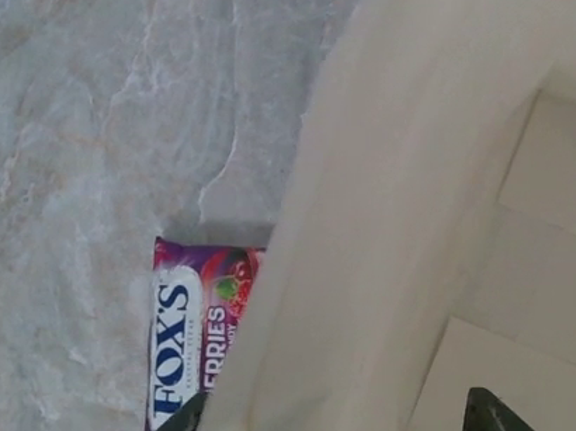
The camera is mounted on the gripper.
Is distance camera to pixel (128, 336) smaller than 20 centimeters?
No
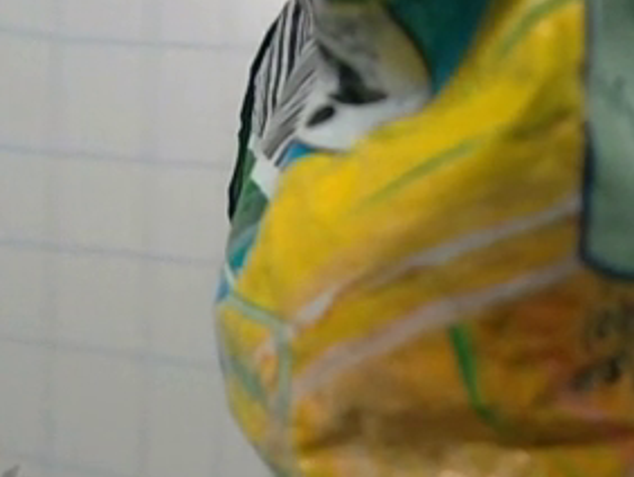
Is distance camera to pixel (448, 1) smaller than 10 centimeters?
Yes
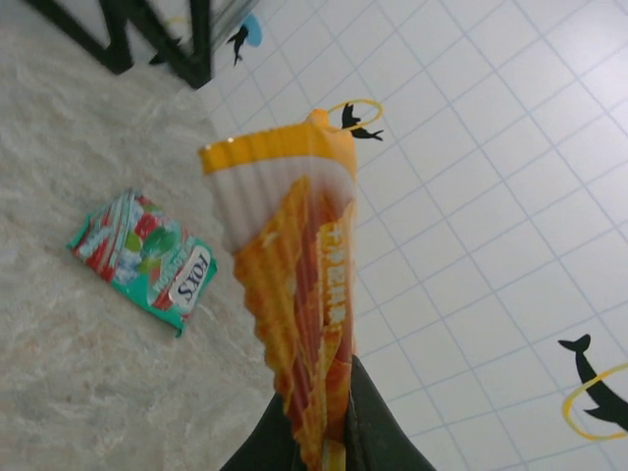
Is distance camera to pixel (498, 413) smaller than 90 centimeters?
Yes
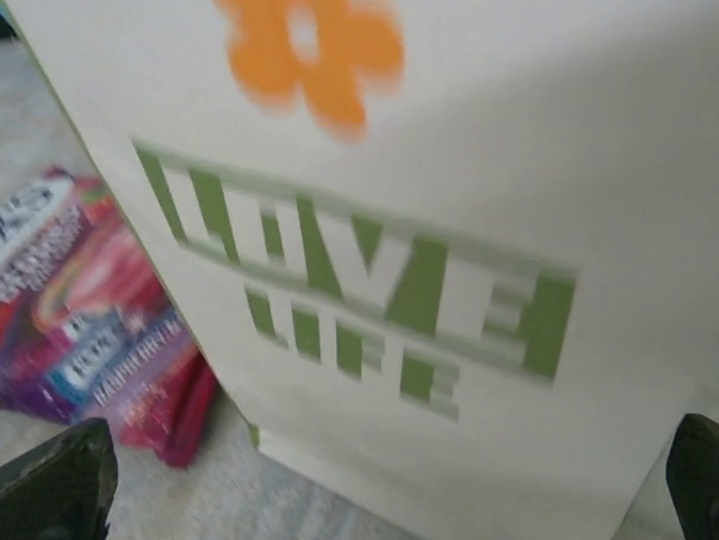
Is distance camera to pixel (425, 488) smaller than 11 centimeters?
No
